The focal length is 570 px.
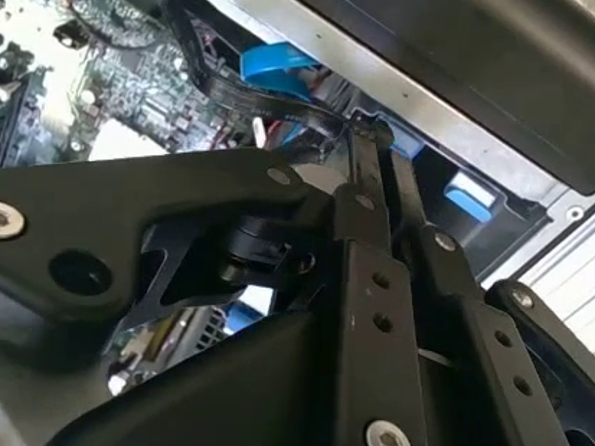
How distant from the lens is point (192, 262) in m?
0.112

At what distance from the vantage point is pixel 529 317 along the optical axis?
111mm

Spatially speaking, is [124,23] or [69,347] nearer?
[69,347]

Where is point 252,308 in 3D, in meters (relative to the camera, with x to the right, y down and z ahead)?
(-0.017, 0.034, 0.231)

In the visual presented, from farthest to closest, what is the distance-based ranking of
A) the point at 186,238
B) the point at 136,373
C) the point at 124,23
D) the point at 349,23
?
1. the point at 136,373
2. the point at 124,23
3. the point at 349,23
4. the point at 186,238

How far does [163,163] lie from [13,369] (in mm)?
42

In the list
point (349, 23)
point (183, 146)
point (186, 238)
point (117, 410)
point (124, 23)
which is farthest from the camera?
point (183, 146)

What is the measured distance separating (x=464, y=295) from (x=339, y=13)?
0.262ft

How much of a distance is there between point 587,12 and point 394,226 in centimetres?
7.6

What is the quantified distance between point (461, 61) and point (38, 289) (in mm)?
114

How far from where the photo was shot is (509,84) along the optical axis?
0.143 metres

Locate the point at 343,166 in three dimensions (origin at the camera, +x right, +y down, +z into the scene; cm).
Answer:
(1.2, -1.5, 14.5)

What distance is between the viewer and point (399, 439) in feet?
0.227

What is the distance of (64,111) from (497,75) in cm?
30.5

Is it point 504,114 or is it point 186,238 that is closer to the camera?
point 186,238

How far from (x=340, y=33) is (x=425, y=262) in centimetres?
6.7

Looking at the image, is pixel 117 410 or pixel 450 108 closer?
pixel 117 410

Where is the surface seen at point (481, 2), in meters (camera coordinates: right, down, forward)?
(0.046, -0.055, 0.135)

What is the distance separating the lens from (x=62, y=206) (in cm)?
8.3

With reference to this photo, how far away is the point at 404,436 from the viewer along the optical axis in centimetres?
7.0

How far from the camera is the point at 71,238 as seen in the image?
0.079 metres

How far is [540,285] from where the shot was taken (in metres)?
0.383

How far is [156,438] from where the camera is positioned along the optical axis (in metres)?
0.066
